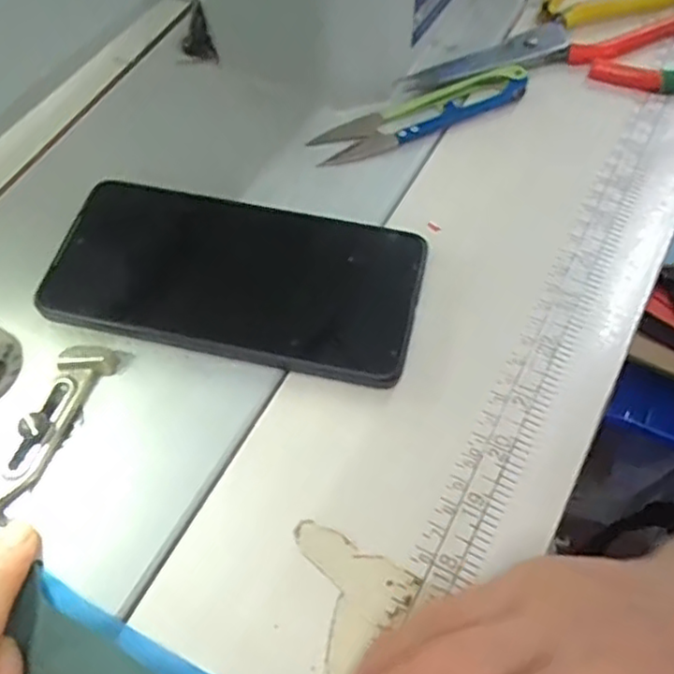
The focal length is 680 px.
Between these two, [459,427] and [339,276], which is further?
[339,276]

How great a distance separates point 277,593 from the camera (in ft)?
0.810

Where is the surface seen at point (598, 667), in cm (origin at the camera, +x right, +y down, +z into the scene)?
(6.7, 8.5, 17.6)

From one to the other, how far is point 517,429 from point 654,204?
0.141 metres

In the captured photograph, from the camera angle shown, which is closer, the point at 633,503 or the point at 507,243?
the point at 507,243

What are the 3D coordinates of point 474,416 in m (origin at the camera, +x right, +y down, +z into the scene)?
(0.056, 0.032, 0.278)

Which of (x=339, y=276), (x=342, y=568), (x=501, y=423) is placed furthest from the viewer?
(x=339, y=276)

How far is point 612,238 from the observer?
31.8cm

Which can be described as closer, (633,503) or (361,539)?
(361,539)

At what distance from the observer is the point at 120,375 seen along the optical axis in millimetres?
294

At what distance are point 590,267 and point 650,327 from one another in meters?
0.272

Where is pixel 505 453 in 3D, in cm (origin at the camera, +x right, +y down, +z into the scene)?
(6.7, 4.6, 27.0)

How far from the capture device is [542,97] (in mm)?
369

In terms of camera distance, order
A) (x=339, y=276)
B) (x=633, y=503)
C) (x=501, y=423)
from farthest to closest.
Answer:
(x=633, y=503) → (x=339, y=276) → (x=501, y=423)

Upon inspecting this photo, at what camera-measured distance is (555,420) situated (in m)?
0.276

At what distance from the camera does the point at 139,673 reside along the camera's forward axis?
22.1 cm

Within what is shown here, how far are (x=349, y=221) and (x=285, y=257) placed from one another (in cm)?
3.4

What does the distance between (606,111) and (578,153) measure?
0.139 ft

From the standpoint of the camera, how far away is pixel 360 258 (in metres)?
0.305

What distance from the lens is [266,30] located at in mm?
338

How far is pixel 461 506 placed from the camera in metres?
0.260

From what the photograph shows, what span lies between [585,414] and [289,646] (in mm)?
146

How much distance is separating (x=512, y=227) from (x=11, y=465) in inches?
9.48
